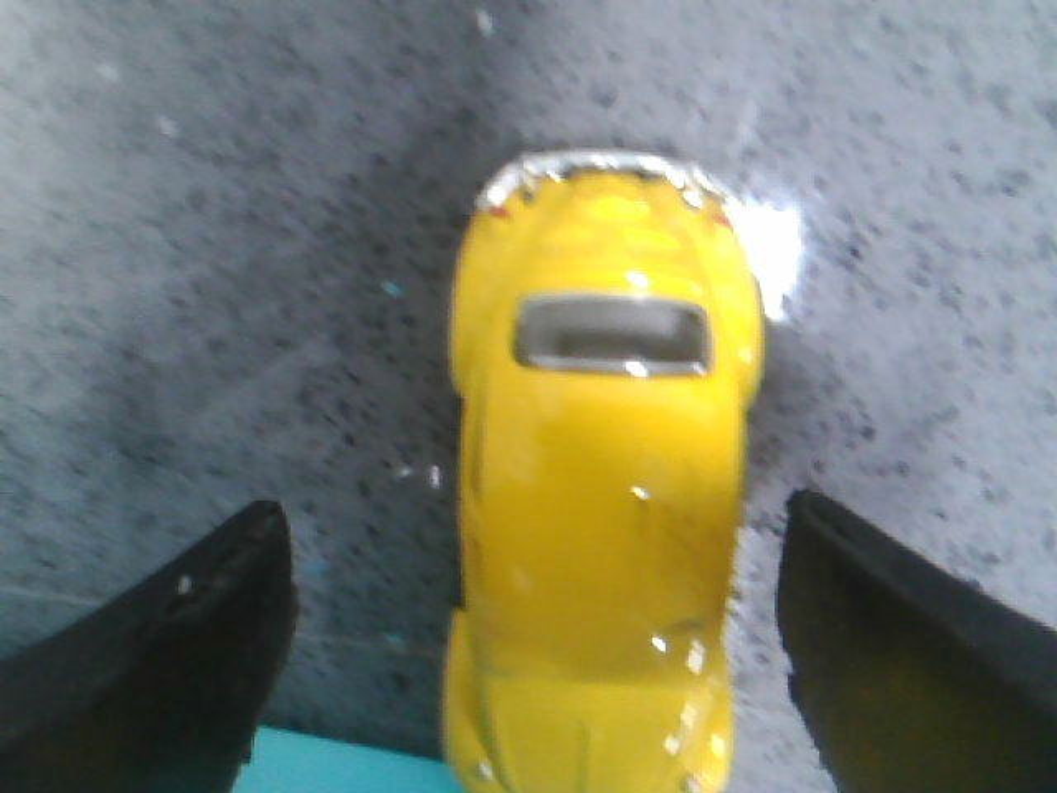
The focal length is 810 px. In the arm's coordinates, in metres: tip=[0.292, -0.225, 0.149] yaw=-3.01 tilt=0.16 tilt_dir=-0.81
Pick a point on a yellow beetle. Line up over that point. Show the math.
Yellow beetle: pixel (606, 321)
Going straight down, the gripper lands at: (526, 595)
Error right in the picture ~ 0.008 m
Error up in the picture ~ 0.041 m
Picture right, in the arm's axes = (cos(yaw), sin(yaw)) = (cos(-3.01), sin(-3.01)) = (-0.991, -0.131)
Picture up, in the arm's axes = (-sin(yaw), cos(yaw)) = (0.131, -0.991)
Move = error right * picture right + error up * picture up = 0.008 * (-0.991, -0.131) + 0.041 * (0.131, -0.991) = (-0.003, -0.042) m
New position = tip + move = (0.292, -0.225) + (-0.003, -0.042) = (0.289, -0.267) m
Length of the move = sqrt((-0.003)**2 + (-0.042)**2) = 0.042 m
Lined up before the move (within 0.02 m)? 0.042 >= 0.02, so no
